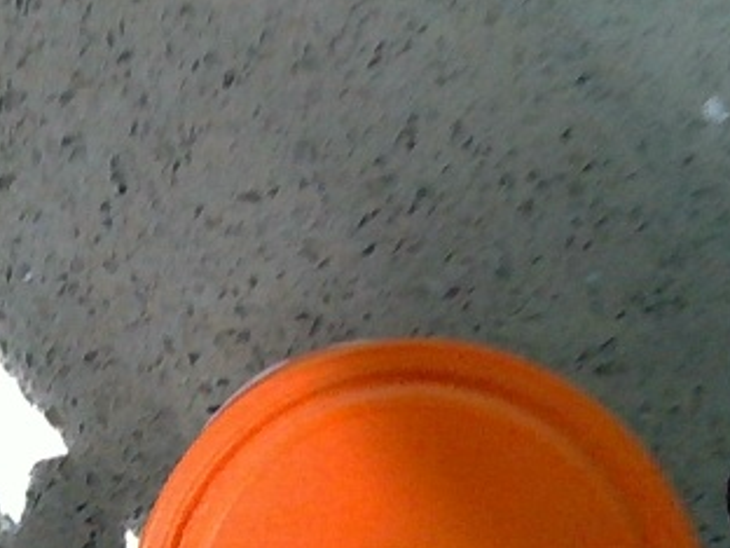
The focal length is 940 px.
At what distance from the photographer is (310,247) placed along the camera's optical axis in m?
0.15

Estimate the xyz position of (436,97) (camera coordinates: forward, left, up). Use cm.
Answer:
(15.8, -1.2, 3.0)

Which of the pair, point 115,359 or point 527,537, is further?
point 115,359

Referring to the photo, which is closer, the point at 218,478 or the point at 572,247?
the point at 218,478

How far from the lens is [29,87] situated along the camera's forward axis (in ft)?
0.49

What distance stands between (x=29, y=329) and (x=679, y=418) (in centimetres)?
10.6

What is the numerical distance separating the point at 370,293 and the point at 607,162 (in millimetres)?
45

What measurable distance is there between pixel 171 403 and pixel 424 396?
82 mm

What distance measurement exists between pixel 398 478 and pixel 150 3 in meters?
0.11

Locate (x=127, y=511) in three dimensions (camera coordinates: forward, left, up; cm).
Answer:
(14.5, 3.8, -3.8)

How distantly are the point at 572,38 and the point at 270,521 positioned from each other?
116mm

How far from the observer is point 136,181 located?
15.1cm

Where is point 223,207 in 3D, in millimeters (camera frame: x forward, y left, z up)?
(152, 23, 11)

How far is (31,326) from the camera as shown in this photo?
0.15 m

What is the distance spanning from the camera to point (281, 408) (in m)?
0.07

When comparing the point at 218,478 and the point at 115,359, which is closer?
the point at 218,478

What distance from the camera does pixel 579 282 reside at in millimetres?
157

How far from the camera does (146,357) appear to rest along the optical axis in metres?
0.15

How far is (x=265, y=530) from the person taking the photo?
0.07 meters

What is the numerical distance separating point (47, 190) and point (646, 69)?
10.3 centimetres

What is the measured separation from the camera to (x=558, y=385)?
76 millimetres
